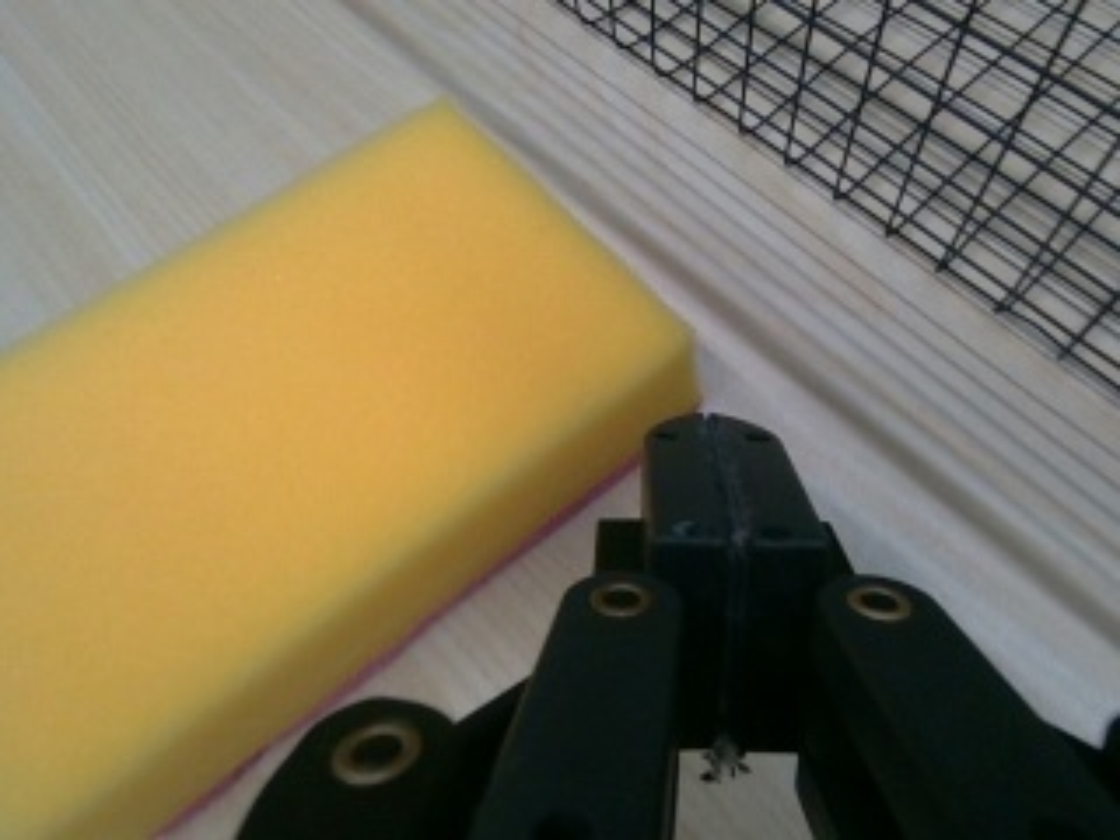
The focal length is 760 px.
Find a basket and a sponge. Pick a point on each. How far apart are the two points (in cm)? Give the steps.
Basket: at (1083, 194), depth ≈ 14.5 cm
Sponge: at (253, 435), depth ≈ 10.9 cm
Offset in the image plane ≈ 14.8 cm
Depth offset = 14.5 - 10.9 = 3.6 cm
Straight-line distance = √(offset in the image plane² + depth offset²) = √(14.8² + 3.6²) = 15.2 cm
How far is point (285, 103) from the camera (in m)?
0.18
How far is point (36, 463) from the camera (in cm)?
11.0
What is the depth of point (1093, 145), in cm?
15.8
